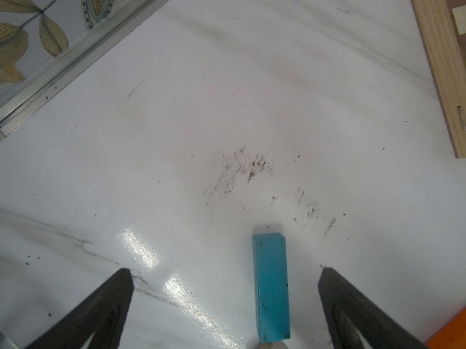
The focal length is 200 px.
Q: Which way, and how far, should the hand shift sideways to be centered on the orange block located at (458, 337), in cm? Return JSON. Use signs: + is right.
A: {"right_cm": 23.9}
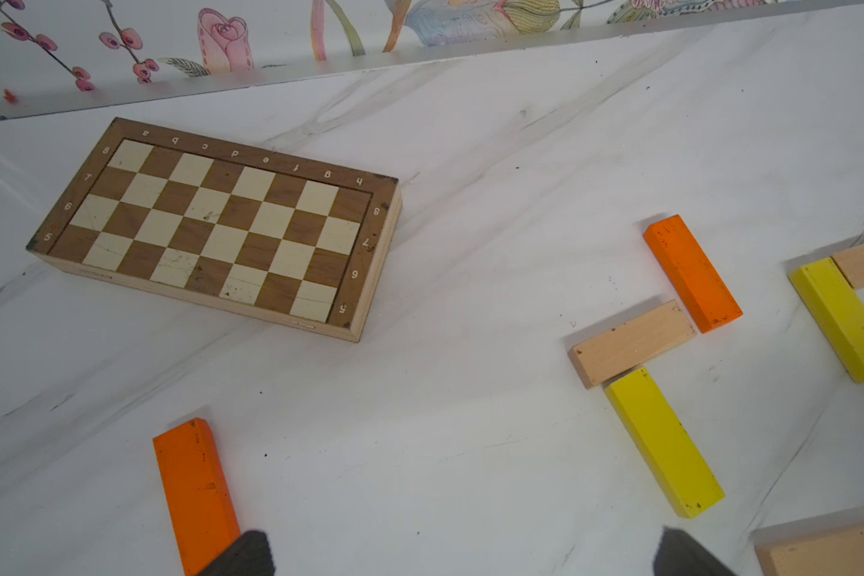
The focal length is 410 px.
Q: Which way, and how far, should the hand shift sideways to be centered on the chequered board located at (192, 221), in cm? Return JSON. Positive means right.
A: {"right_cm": -19.9}
